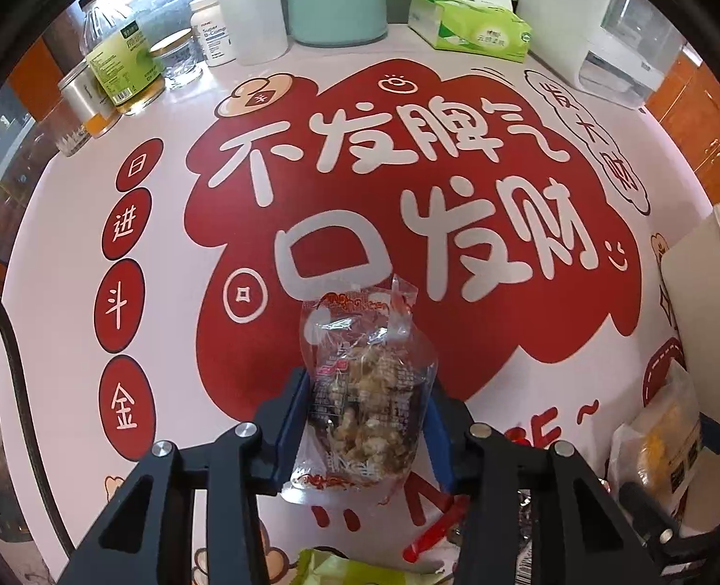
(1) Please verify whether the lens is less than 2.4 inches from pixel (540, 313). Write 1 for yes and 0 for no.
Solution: 0
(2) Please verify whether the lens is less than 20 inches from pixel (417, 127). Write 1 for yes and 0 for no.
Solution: 1
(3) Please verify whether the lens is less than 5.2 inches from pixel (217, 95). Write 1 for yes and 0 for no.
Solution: 0
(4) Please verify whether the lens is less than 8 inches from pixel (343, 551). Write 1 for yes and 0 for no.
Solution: 1
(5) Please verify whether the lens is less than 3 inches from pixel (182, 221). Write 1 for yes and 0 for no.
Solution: 0
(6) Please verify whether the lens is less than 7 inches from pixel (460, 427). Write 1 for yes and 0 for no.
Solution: 1
